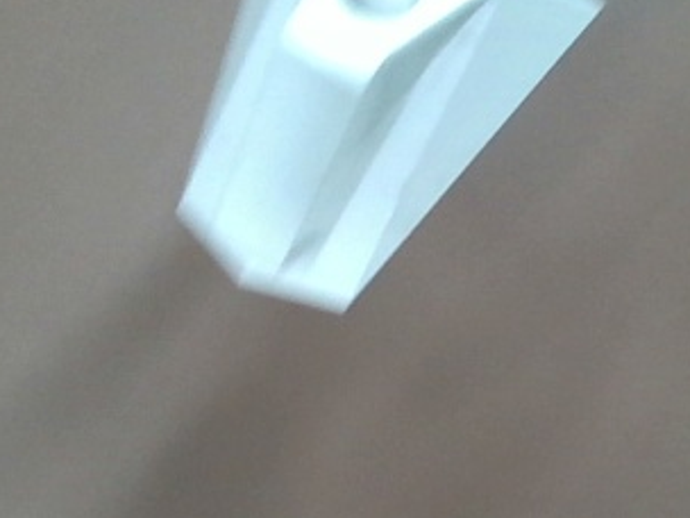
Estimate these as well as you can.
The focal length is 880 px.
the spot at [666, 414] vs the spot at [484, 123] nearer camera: The spot at [484, 123].
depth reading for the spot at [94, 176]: 593 mm.
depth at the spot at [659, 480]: 625 mm.
